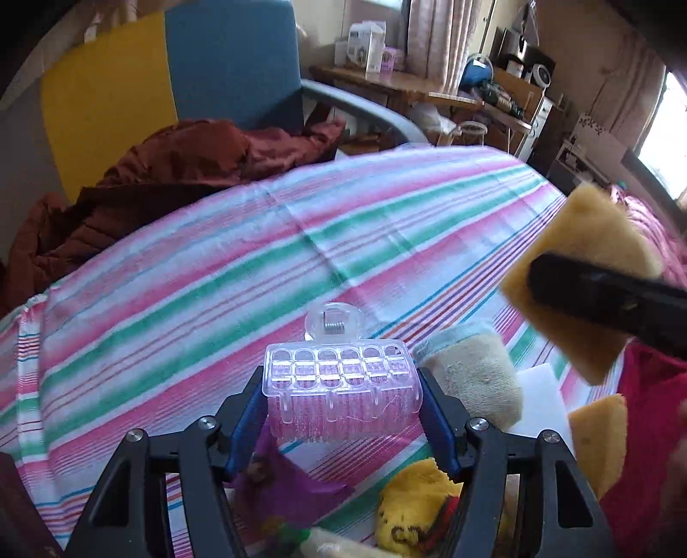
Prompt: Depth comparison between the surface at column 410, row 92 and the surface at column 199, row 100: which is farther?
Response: The surface at column 410, row 92

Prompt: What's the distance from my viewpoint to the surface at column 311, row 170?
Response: 27.9 centimetres

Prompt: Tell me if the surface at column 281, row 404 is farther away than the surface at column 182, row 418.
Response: No

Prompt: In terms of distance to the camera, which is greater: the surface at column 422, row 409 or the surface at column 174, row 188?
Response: The surface at column 174, row 188

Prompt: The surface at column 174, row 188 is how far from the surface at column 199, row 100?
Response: 46.8 centimetres

